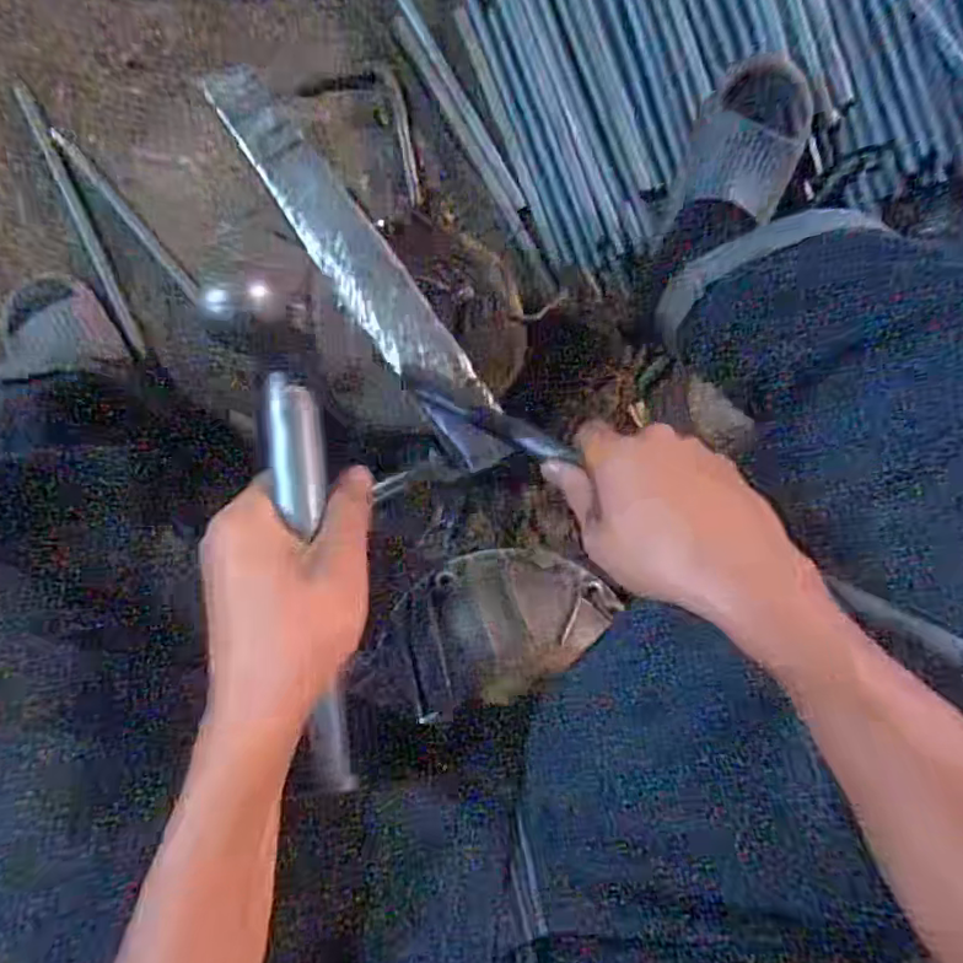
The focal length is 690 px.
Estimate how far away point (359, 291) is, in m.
0.432
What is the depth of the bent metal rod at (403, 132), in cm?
75.0
